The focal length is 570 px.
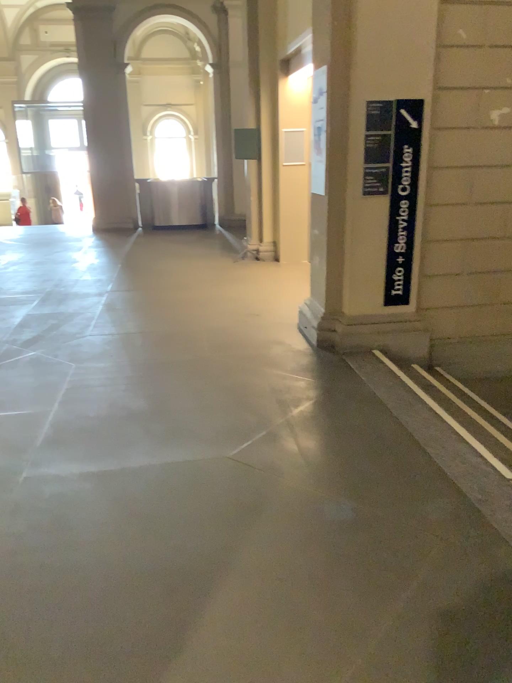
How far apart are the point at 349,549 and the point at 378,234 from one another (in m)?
2.67

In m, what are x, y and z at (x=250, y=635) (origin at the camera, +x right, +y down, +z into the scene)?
(-0.01, 0.98, 1.85)

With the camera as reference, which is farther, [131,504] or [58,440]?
[58,440]

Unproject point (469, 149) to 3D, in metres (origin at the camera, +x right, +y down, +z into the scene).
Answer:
(1.64, -1.41, 4.34)

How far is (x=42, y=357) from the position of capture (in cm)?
442

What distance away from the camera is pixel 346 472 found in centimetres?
278

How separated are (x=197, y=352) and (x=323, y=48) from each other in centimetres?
250

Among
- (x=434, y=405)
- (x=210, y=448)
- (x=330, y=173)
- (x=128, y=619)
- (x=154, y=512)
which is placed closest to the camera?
(x=128, y=619)

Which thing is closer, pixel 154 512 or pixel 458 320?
pixel 154 512

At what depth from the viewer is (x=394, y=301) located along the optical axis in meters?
4.47

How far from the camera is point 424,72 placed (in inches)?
157

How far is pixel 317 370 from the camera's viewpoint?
4.07 meters

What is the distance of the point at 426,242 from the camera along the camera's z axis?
14.8 ft

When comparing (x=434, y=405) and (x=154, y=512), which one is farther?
(x=434, y=405)

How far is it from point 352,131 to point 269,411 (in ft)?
6.83

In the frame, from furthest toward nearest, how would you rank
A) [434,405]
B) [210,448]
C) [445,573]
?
[434,405] → [210,448] → [445,573]

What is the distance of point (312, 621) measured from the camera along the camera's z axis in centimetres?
191

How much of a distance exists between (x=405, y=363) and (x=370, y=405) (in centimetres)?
98

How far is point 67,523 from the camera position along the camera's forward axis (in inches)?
96.3

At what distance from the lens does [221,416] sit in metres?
3.41

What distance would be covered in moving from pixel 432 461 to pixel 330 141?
101 inches

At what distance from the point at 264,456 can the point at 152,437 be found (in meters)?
0.66

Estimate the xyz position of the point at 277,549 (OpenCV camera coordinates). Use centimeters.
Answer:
(9, 85, 225)
